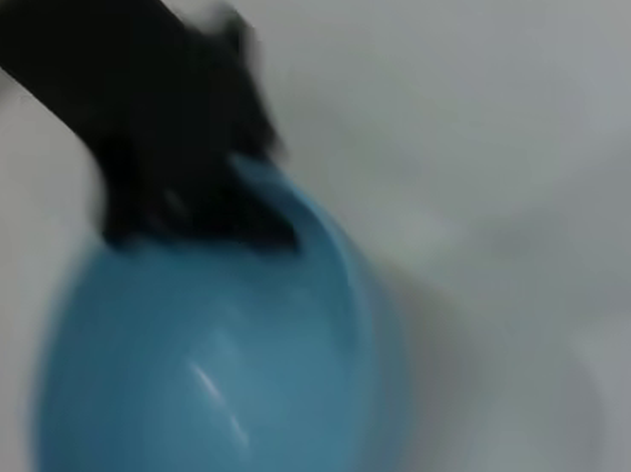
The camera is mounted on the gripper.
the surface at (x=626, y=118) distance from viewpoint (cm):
47
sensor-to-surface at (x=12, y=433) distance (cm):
54
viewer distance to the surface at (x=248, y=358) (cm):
47
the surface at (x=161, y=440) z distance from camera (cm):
46
